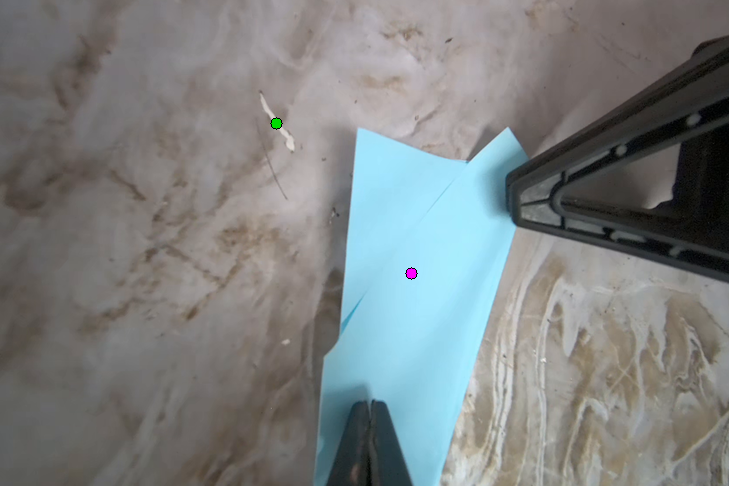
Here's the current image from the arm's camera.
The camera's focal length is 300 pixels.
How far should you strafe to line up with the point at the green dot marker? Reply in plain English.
Probably 0.029 m to the left.
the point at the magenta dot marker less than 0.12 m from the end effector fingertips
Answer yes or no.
Yes
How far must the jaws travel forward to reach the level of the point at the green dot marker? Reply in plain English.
It's 0.041 m.
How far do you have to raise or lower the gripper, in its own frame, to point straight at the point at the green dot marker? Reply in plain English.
Should be 0.080 m up.
